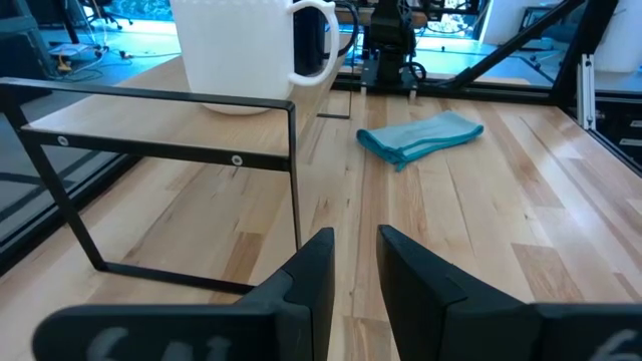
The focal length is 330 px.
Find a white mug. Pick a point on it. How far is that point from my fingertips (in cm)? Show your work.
Where the fingertips would meet: at (354, 240), depth ≈ 11.0 cm
White mug: at (235, 31), depth ≈ 20.9 cm
Ahead = object depth − fingertip depth = 20.9 − 11.0 = 9.9 cm
Right of the fingertips ≈ -6.8 cm
Down from the fingertips ≈ -11.8 cm
Total distance = √(ahead² + right² + down²) = √(9.9² + (-6.8)² + (-11.8)²) = 16.8 cm
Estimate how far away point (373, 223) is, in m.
0.379
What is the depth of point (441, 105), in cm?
68.6
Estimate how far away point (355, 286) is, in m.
0.306
